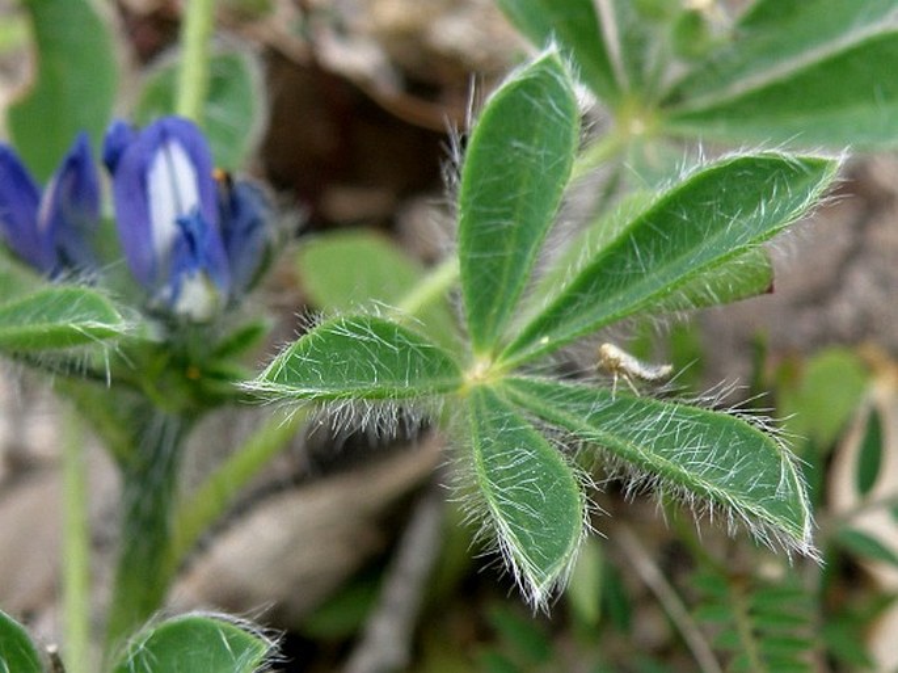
Q1. Compared to 0.02 metres, is the blue flower @ (169,214) wider?
A1. No.

Q2. Give me a length estimate for the green leaflet @ (678,243). Report lengths in metres.
A2. 0.029

Q3. Compute the norm of the vector from the green stem @ (146,525) to the blue flower @ (169,214). Report lengths in metres.
A3. 0.035

Q4. Please tell me whether the green stem @ (146,525) or the green leaflet @ (678,243) is farther from the camera.
A4. green stem

Q5. The green stem @ (146,525): how wide? Report lengths in metres.
A5. 0.005

